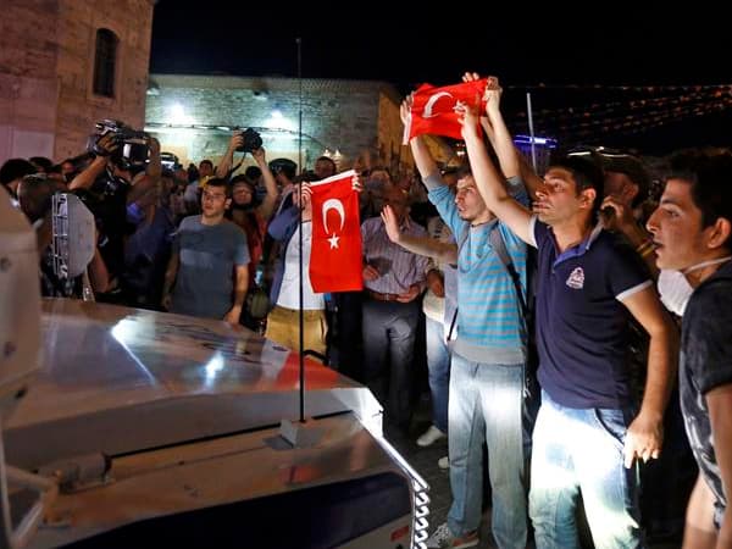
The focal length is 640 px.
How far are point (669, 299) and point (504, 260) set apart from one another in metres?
0.83

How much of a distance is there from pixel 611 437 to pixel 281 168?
6362 mm

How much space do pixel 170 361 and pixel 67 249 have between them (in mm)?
1430

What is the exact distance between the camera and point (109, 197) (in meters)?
5.37

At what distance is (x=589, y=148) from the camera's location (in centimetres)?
418

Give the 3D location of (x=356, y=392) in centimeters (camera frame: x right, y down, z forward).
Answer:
(-3, 38, 210)

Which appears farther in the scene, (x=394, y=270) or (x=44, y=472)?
(x=394, y=270)

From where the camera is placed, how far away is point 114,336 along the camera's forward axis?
230 cm

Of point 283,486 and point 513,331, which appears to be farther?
point 513,331

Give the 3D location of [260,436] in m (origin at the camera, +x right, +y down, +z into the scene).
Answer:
(-0.29, 0.44, 1.74)

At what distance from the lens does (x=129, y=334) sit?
237cm

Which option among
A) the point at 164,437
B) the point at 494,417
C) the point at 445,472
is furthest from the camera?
the point at 445,472

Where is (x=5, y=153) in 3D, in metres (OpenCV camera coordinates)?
(-8.94, -3.01, 15.78)

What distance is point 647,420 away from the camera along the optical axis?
103 inches

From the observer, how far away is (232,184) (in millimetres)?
6511

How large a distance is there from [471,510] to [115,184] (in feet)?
13.1

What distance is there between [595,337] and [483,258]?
883mm

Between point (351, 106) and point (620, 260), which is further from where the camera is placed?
point (351, 106)

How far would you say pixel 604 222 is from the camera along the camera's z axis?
10.4ft

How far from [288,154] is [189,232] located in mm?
23647

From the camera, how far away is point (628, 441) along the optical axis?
2.66 m

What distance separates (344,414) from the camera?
202cm

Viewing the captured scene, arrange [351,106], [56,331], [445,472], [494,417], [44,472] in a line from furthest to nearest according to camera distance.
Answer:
[351,106] → [445,472] → [494,417] → [56,331] → [44,472]
